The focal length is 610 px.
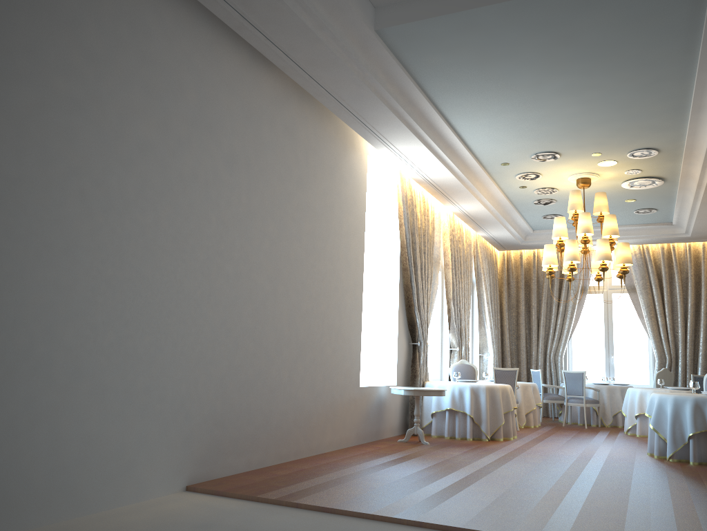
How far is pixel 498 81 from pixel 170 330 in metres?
4.56

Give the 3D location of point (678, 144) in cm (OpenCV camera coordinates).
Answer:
(461, -172, 869)

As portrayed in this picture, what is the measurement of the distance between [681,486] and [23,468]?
5.81 metres

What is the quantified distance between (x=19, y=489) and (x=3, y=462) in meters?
0.22

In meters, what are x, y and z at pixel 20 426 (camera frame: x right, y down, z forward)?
(-2.08, 1.01, 3.83)

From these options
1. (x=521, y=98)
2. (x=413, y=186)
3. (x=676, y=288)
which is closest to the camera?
(x=521, y=98)

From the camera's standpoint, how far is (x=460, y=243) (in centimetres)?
1259

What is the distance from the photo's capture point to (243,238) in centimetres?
603

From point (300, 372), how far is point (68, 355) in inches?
124

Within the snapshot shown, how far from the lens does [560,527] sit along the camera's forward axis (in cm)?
427

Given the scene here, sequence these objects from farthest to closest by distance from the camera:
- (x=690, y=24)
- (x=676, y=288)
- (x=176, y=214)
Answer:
1. (x=676, y=288)
2. (x=690, y=24)
3. (x=176, y=214)

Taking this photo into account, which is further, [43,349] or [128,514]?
[128,514]

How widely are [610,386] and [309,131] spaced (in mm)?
8899

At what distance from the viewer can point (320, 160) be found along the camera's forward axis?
7.55 metres

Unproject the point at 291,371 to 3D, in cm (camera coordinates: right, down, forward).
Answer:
(-68, 117, 676)

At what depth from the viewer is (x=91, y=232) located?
14.4 ft

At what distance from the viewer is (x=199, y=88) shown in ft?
18.1

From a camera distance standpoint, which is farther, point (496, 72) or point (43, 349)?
point (496, 72)

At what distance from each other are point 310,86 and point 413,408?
535 centimetres

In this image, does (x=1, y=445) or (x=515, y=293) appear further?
(x=515, y=293)

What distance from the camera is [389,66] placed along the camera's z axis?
6.65m

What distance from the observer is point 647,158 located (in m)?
9.32

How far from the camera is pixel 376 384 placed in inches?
382
